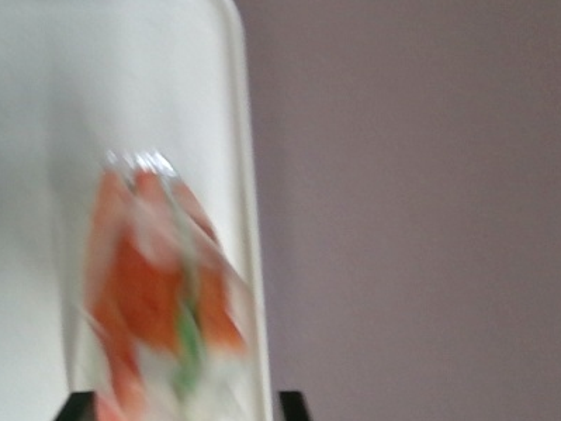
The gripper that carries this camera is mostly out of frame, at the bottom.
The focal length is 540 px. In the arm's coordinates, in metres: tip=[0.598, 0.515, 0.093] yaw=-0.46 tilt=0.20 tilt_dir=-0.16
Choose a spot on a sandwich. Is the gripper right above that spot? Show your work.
Sandwich: pixel (155, 311)
Spot straight below the gripper: (176, 367)
Offset right in the picture ≈ -0.007 m
Offset up in the picture ≈ 0.021 m
Picture right, in the arm's axes = (cos(yaw), sin(yaw)) = (cos(-0.46), sin(-0.46)) = (0.896, -0.444)
Picture up, in the arm's axes = (-sin(yaw), cos(yaw)) = (0.444, 0.896)
Move = offset right × picture right + offset up × picture up = -0.007 × (0.896, -0.444) + 0.021 × (0.444, 0.896) = (0.003, 0.022) m
Goal = tip + move = (0.598, 0.515) + (0.003, 0.022) = (0.601, 0.537) m
Length of the move = √(0.003² + 0.022²) = 0.022 m
Lined up (within 0.02 m)? 0.022 ≥ 0.02, so no
